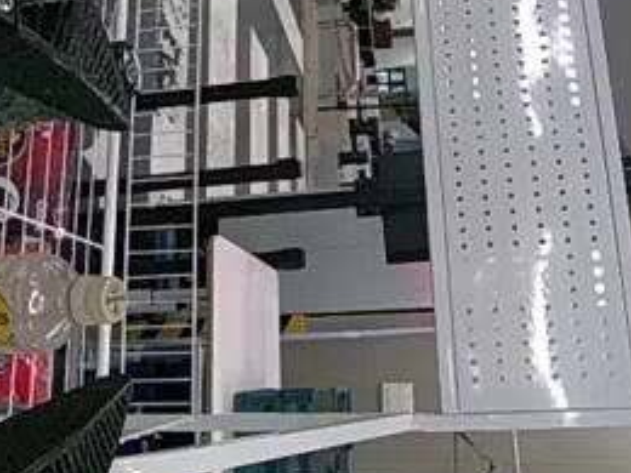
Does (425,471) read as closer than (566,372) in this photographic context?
No

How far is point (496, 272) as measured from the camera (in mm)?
479

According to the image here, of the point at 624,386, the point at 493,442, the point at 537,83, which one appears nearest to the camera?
the point at 624,386

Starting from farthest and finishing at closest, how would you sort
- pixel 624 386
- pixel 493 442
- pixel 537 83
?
pixel 493 442, pixel 537 83, pixel 624 386

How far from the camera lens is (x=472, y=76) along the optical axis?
544mm

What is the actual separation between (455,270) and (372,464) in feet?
5.716

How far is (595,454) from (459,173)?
1.820m

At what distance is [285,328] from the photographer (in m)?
2.180

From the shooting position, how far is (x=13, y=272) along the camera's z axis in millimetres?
306

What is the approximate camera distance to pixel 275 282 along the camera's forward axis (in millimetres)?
1684

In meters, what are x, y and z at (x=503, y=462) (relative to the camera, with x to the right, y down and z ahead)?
(0.692, 0.830, 1.882)

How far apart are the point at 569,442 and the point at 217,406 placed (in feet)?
4.606

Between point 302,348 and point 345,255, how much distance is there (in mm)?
418

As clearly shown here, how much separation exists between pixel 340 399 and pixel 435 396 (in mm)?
750

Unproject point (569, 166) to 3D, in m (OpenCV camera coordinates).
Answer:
(0.244, -0.068, 0.498)

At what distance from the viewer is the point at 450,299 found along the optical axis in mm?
479

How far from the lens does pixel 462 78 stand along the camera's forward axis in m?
0.544

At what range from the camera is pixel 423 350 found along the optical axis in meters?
2.054

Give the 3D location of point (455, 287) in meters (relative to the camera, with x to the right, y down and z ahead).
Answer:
(0.129, 0.047, 0.481)

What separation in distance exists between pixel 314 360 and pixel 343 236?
523mm

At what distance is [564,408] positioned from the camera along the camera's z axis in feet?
1.443

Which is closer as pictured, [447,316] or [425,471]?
[447,316]

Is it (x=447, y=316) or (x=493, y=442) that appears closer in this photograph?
(x=447, y=316)
